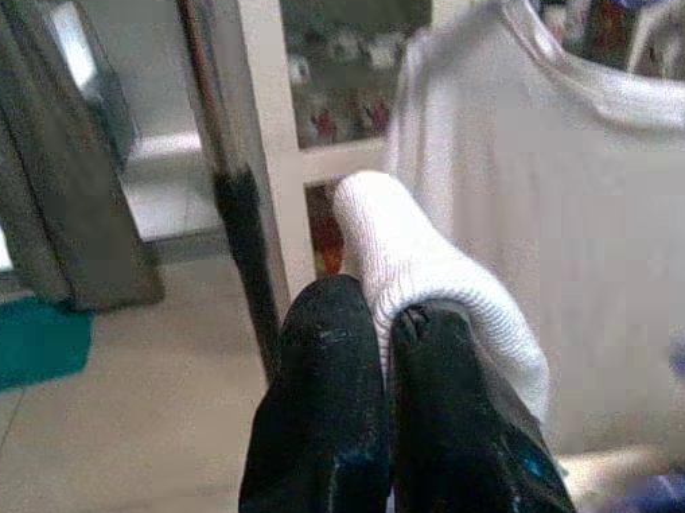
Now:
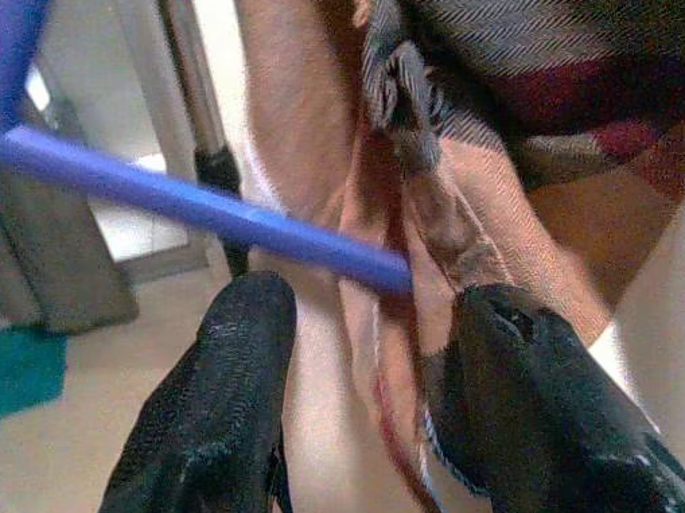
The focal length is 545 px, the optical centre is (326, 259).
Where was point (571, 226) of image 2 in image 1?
moved
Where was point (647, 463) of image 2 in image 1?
on the gripper
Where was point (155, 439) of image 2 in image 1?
on the gripper
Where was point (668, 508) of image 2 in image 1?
on the gripper
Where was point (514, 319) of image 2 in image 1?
on the gripper
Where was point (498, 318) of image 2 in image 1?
on the gripper
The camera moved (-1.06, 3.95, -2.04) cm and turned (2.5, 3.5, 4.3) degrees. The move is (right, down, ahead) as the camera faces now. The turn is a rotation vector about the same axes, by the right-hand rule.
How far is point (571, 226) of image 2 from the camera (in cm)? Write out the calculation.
In image 1: it moved, so can't triangulate
Depth ≈ 10.1 cm
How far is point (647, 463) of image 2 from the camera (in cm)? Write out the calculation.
In image 1: it moves with the camera, so can't triangulate
Depth ≈ 5.8 cm
